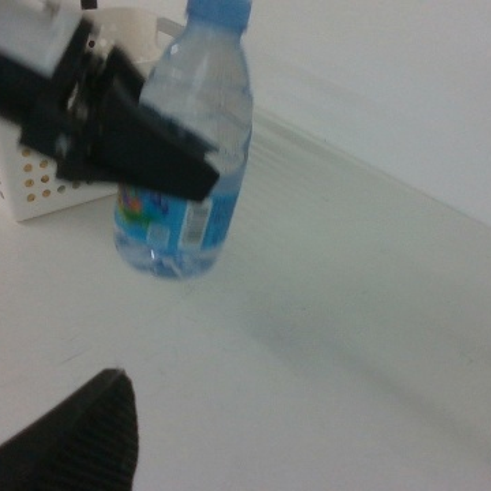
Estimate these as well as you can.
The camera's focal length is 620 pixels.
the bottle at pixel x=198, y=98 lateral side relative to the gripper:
Left.
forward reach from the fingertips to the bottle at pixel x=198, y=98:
21 cm.
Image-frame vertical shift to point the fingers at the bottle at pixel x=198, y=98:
Up.
